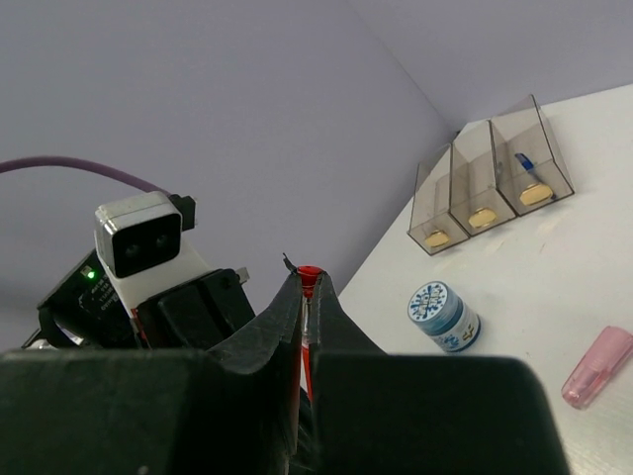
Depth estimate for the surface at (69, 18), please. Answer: 24.1 in
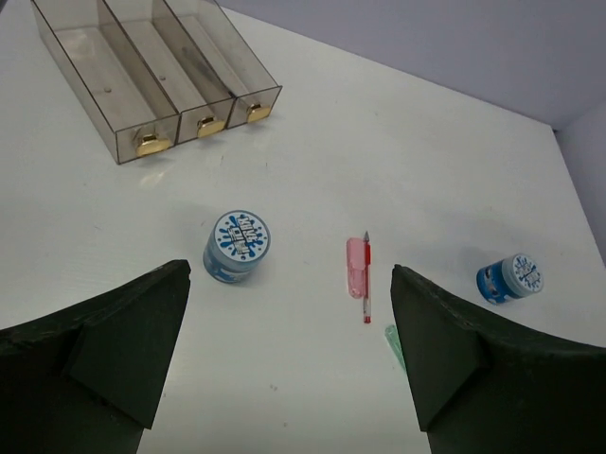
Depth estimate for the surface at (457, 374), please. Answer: 3.3 in
